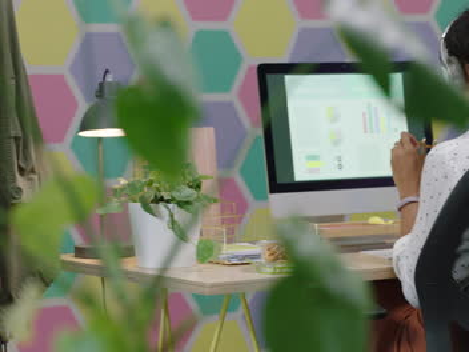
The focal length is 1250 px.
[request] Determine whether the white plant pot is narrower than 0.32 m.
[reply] yes
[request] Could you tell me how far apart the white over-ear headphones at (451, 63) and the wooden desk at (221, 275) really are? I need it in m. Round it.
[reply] 0.8
